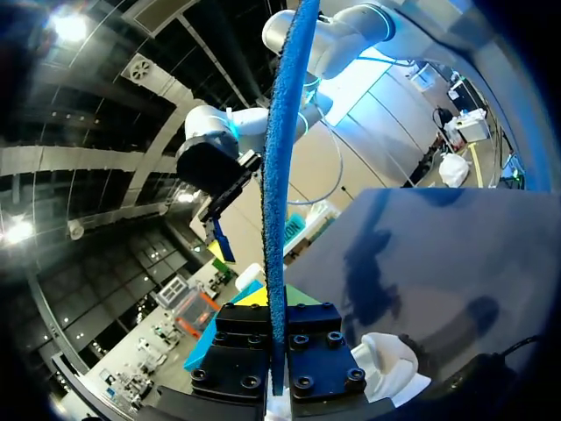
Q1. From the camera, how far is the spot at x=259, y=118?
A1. About 0.35 m from the camera.

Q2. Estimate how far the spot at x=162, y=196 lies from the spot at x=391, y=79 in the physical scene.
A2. Approximately 9.37 m.

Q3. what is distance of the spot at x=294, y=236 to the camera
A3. 1.76 m from the camera.

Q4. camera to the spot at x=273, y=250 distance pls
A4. About 0.06 m from the camera.

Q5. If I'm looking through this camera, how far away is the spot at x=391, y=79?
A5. Close to 1.64 m.

